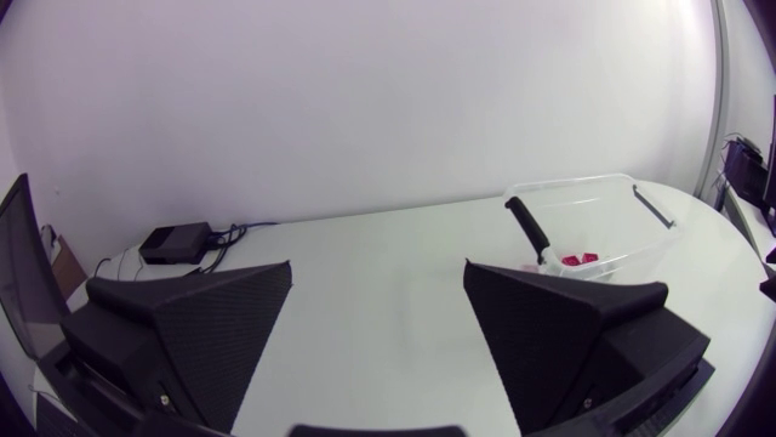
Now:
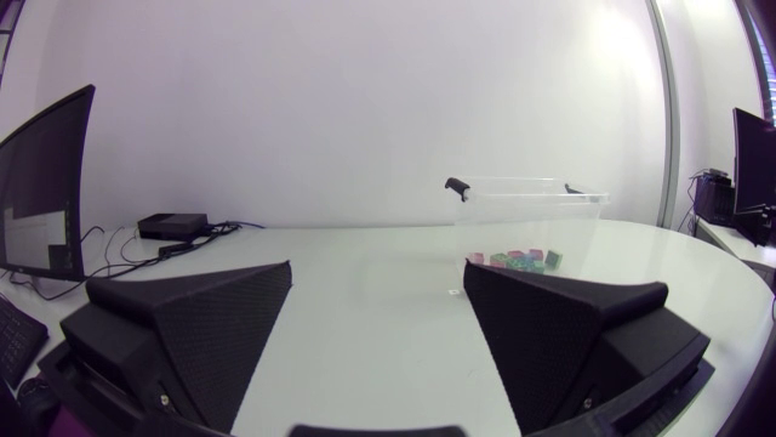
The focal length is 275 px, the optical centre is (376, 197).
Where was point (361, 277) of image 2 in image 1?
[403, 312]
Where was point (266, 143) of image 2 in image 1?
[255, 132]
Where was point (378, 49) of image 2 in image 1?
out of view
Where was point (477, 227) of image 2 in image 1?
hidden
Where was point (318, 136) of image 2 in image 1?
[319, 113]
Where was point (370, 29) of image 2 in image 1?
out of view
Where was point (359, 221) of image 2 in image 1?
[384, 204]
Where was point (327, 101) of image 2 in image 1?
[324, 66]
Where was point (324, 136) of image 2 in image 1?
[327, 112]
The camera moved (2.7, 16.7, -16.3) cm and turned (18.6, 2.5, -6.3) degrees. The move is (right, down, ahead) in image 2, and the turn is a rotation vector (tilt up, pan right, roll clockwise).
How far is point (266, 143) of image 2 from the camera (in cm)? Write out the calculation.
Same point in image 1: (255, 132)
Lens distortion: too large to triangulate
Depth ≈ 75.3 cm
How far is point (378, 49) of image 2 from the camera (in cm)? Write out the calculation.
Same point in image 1: out of view, so can't triangulate
Depth ≈ 70.0 cm
